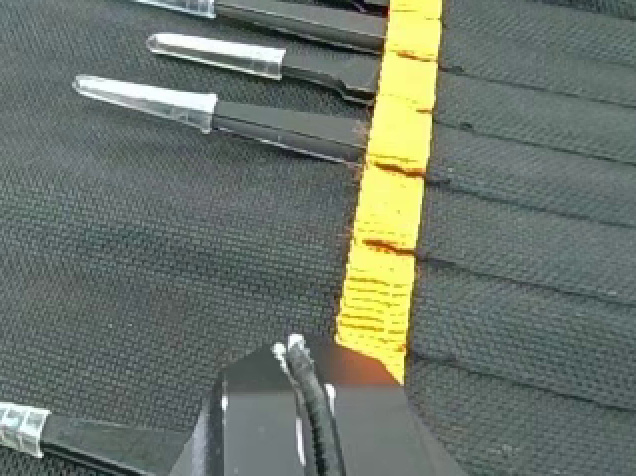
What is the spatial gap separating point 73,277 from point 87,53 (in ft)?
0.176

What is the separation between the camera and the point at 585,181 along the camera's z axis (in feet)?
0.470

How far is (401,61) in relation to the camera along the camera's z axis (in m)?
0.157

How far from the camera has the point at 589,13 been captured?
6.97 inches

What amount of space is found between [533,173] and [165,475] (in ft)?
0.274

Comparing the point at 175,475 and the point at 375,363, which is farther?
the point at 375,363

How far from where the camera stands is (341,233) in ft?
0.426

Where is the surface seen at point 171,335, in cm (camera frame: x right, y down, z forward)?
(-2.2, 1.4, 11.4)

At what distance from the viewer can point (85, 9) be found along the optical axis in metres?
0.160

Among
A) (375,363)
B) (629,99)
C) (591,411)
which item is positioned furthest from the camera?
(629,99)

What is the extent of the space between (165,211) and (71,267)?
0.018m

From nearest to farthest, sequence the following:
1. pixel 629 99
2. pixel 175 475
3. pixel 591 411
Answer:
pixel 175 475, pixel 591 411, pixel 629 99

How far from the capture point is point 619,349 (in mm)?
122

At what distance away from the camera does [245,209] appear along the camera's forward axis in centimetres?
13.0

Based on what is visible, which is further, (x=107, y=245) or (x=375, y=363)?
(x=107, y=245)

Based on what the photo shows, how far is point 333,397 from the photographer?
3.19 inches

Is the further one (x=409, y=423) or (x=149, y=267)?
(x=149, y=267)

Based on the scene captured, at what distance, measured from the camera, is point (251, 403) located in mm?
78

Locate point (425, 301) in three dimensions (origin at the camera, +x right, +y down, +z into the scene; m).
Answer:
(0.016, 0.010, 0.123)

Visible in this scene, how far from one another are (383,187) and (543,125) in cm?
3.6

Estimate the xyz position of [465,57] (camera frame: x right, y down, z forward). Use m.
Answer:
(0.028, -0.035, 0.162)

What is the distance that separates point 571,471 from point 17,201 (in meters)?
0.093

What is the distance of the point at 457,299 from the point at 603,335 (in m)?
0.022
